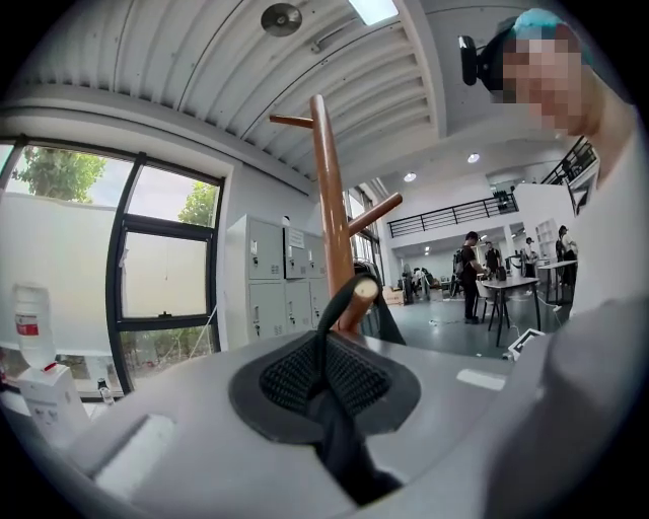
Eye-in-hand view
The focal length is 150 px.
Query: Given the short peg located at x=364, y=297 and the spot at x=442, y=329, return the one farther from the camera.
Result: spot at x=442, y=329
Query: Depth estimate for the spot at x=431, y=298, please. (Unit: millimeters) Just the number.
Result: 4925
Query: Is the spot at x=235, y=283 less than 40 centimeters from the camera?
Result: nope
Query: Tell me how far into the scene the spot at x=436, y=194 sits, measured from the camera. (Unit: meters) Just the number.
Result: 5.933
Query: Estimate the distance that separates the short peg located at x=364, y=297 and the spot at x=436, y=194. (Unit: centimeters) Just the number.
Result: 846.3
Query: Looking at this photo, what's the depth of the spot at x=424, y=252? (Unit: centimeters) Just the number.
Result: 680.0
